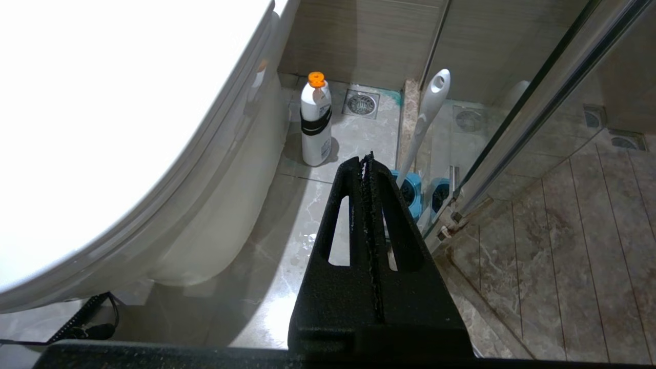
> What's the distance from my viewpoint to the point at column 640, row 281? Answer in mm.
704
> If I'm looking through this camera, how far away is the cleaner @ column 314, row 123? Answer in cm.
70.9
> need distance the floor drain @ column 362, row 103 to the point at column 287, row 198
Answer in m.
0.371
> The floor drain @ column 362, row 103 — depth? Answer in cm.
96.5
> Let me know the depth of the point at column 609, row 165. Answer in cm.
85.6
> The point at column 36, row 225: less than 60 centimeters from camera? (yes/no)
Yes
